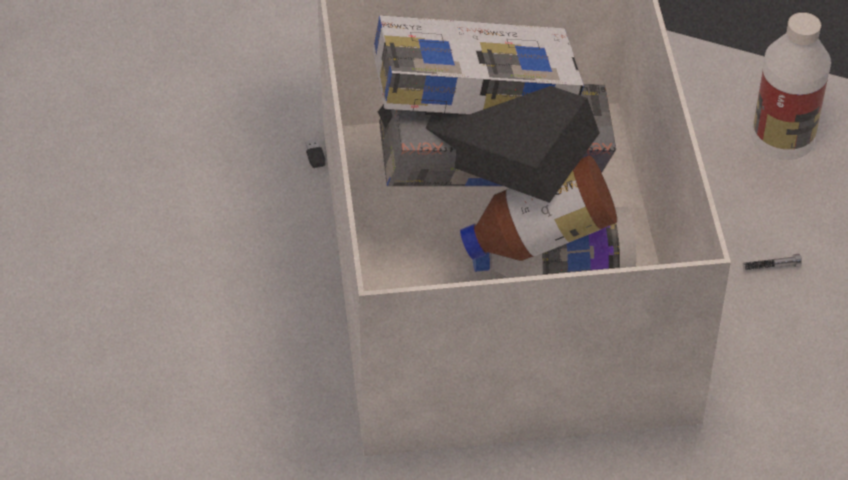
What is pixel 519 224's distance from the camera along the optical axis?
1871 mm

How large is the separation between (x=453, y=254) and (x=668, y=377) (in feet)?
0.908

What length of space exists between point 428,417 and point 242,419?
0.570ft

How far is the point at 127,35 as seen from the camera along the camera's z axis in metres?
2.202

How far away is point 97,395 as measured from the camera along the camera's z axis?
1.900 meters

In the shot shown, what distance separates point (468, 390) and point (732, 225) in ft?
1.222

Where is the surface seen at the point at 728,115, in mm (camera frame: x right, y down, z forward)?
(304, -124, 2129)

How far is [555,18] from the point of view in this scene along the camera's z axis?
80.22 inches

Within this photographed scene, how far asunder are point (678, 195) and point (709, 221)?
0.394 feet

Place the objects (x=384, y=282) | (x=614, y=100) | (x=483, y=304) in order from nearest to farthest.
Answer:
(x=483, y=304) → (x=384, y=282) → (x=614, y=100)

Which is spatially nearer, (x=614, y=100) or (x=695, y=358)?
(x=695, y=358)

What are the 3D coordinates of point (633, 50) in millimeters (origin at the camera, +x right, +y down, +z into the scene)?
(199, -180, 2031)

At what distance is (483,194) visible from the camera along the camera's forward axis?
2055 millimetres

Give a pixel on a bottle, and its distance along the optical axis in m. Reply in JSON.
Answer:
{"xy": [542, 221], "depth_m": 1.867}

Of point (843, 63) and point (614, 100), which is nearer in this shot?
point (614, 100)

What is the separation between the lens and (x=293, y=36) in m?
2.202

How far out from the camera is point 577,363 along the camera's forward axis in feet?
5.882

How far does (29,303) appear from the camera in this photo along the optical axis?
77.49 inches

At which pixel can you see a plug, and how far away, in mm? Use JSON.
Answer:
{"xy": [315, 154], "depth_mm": 2083}
